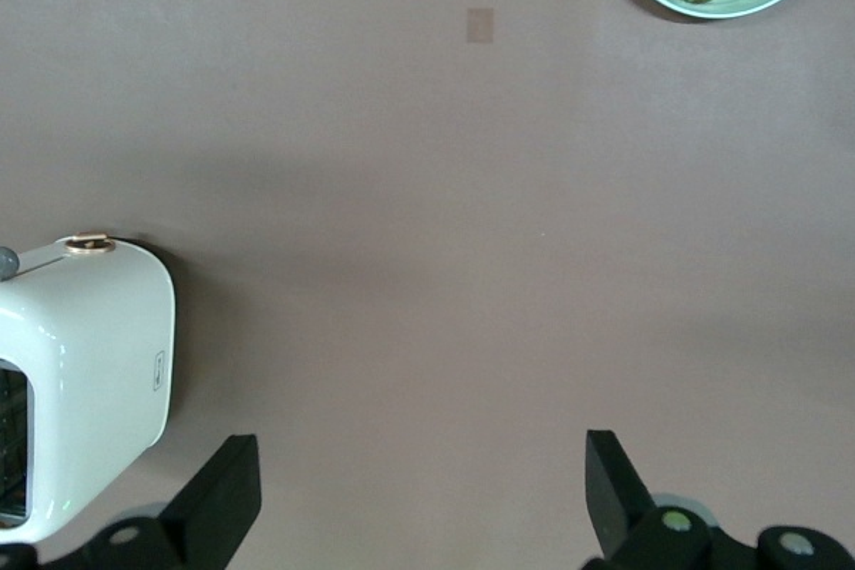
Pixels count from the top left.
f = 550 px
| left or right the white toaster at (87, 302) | left |
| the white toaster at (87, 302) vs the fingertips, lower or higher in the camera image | higher |
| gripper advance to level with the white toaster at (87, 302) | 28.6 centimetres |
